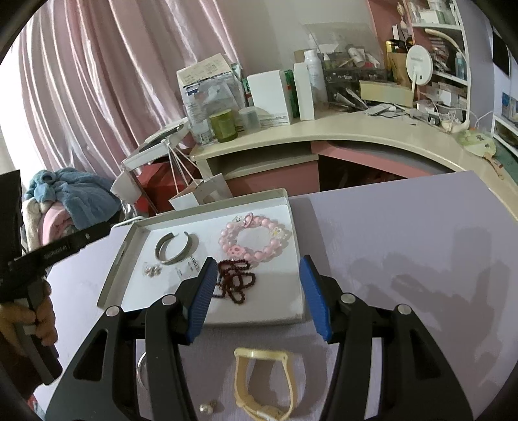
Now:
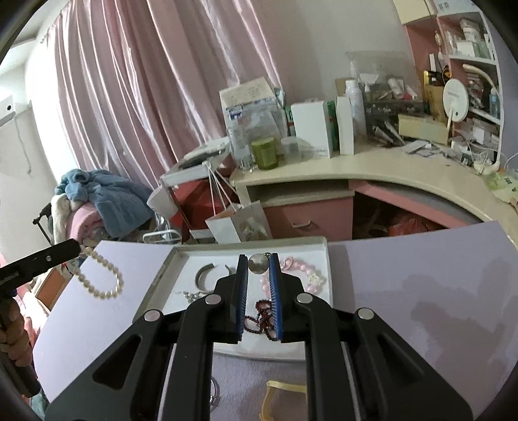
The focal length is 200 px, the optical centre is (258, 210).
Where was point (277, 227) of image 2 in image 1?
hidden
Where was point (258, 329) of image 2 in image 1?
[220, 293]
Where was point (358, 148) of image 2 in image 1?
[319, 114]
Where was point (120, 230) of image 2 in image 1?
[89, 225]
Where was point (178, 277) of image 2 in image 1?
[140, 253]
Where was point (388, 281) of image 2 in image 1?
[361, 229]
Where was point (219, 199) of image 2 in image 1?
[181, 176]
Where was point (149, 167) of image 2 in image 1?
[112, 157]
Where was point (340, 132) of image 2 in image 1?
[299, 99]
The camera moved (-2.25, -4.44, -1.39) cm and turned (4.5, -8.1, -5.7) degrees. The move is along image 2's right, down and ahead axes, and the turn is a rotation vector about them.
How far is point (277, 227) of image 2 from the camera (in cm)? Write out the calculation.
Match in image 1: hidden, so can't triangulate
Estimated depth ≈ 73.2 cm
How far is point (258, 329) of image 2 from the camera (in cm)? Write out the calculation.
Match in image 1: (220, 293)
Lens distortion: too large to triangulate
Estimated depth ≈ 22.8 cm
